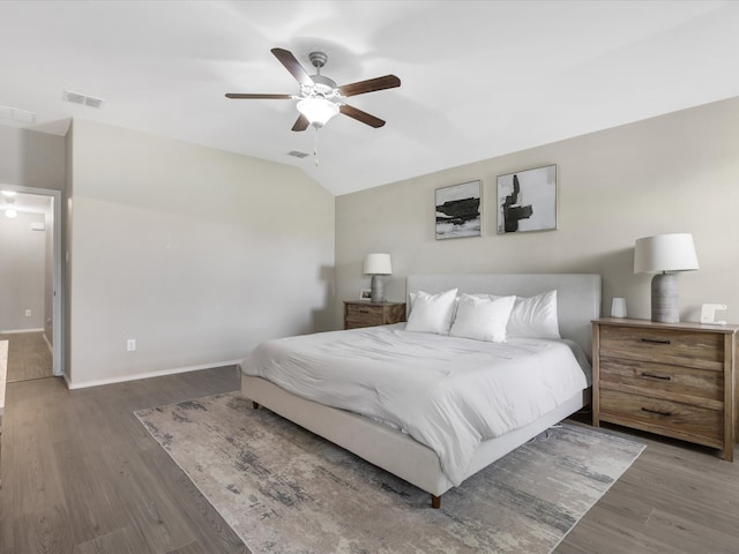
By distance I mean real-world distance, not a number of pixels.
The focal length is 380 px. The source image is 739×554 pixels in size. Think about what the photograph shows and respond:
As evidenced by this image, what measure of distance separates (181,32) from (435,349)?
2.76m

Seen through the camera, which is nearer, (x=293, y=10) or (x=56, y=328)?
(x=293, y=10)

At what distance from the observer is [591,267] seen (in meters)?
3.41

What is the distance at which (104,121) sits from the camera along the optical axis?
12.8 feet

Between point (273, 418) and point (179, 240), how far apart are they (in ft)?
8.43

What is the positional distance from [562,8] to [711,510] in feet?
9.17

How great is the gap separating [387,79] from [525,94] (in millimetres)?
1512

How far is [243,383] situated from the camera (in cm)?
332

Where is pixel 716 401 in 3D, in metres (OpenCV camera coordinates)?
(2.23, 0.80, 2.42)

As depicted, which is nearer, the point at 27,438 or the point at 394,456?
the point at 394,456

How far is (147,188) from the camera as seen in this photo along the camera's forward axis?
167 inches

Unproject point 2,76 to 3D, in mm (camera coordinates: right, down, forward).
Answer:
(-2949, -1612, 3033)

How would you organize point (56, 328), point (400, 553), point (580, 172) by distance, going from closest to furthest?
point (400, 553), point (580, 172), point (56, 328)

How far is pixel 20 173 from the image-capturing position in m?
4.08

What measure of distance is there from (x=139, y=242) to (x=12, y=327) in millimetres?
5451

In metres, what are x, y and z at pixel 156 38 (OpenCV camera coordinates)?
(-1.43, -1.60, 2.53)

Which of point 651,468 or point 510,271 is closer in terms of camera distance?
point 651,468

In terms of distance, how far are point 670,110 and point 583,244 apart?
1191 millimetres

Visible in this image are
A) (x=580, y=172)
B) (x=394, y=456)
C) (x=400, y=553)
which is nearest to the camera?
(x=400, y=553)

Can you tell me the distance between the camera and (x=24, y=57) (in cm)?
277

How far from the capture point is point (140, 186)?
13.8ft

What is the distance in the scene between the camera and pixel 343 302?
17.9 feet

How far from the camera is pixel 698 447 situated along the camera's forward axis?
2.57 metres
